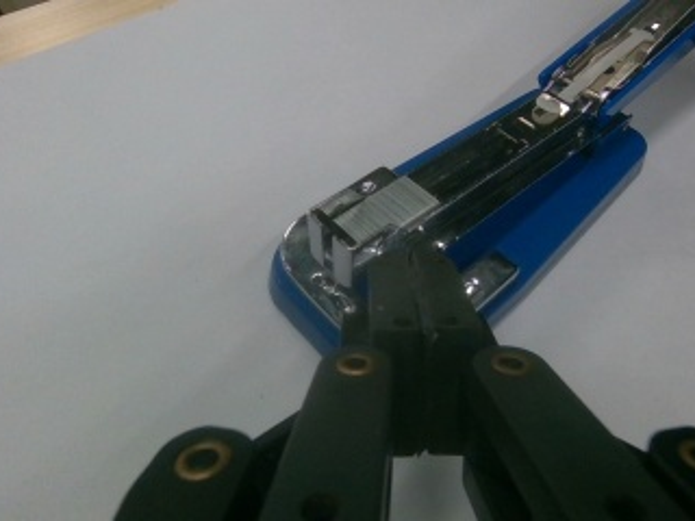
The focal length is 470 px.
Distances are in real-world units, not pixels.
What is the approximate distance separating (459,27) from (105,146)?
0.17m

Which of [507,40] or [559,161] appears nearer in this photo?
[559,161]

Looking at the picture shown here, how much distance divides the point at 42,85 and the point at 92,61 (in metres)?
0.02

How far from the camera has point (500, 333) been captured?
12.8cm

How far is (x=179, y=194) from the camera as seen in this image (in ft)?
0.53

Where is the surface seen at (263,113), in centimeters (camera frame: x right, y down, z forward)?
(-3.3, -5.8, 18.7)

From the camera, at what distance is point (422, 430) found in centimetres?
7.5

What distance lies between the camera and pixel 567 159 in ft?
0.46

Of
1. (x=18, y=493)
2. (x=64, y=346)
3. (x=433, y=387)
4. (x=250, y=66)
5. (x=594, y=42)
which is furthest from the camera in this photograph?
(x=250, y=66)

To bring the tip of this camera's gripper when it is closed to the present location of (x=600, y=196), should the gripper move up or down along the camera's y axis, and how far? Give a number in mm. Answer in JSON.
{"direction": "up", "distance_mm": 28}

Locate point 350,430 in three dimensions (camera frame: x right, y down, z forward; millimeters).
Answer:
(0, 21, 57)

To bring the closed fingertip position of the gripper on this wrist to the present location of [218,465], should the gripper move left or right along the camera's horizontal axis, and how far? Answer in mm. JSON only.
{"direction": "left", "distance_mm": 28}

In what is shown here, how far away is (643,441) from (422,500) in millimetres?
56

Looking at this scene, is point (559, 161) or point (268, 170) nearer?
point (559, 161)

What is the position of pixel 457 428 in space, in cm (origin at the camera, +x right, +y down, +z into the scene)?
(1.8, 2.7, 7.5)

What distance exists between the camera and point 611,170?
0.496ft

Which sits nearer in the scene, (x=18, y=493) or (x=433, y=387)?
(x=433, y=387)

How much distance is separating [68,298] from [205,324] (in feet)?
0.14

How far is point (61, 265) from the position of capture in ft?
0.47

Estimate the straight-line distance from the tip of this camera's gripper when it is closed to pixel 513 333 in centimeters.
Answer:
3.8

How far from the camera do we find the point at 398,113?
0.613ft

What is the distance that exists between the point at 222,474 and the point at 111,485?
7.0 cm

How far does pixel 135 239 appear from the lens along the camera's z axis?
0.15 metres

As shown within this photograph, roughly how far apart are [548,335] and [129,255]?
4.95 inches

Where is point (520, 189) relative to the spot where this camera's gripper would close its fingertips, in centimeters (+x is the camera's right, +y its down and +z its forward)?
(3.5, -2.7, 1.6)

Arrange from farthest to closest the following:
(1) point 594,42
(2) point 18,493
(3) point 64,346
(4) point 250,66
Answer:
(4) point 250,66
(1) point 594,42
(3) point 64,346
(2) point 18,493

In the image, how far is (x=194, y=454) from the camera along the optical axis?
0.194 ft
